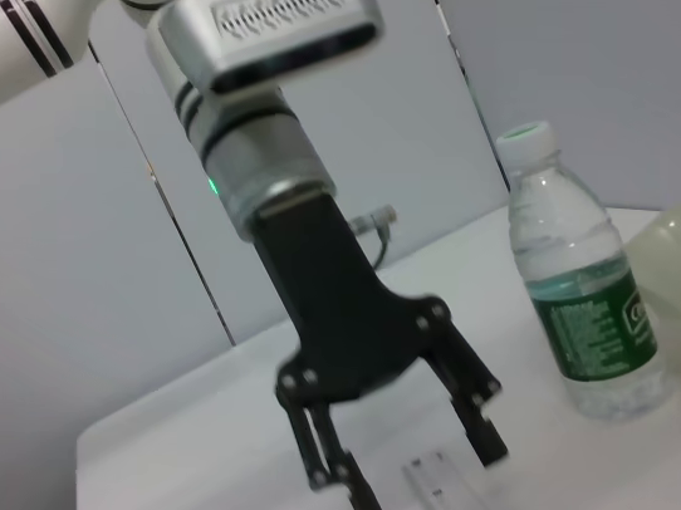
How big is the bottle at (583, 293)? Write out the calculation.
Real span ≈ 18.0 cm
Edge pixels: (521, 127), (630, 416)
Span in pixels = √((630 - 521)² + (416 - 127)²) = 309 px
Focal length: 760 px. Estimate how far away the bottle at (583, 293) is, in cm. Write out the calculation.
Distance = focal length · real span / span in pixels = 760 · 18.0 / 309 = 44.3 cm
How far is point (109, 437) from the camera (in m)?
0.774
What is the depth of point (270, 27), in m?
0.341
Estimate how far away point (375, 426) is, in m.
0.564
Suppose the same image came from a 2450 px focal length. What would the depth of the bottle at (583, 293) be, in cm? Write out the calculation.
Distance = focal length · real span / span in pixels = 2450 · 18.0 / 309 = 142.7 cm
